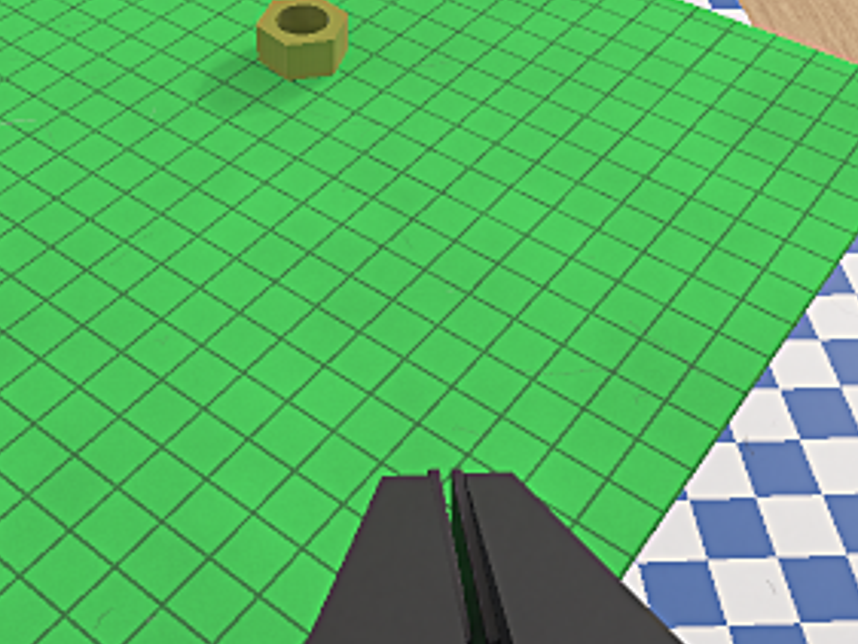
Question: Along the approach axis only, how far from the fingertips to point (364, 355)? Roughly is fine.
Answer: Around 16 centimeters.

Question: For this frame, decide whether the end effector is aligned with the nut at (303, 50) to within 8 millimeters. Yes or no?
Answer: No.

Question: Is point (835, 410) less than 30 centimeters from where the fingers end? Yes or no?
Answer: Yes.

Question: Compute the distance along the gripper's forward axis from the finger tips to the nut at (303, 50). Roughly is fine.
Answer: Around 26 centimeters.

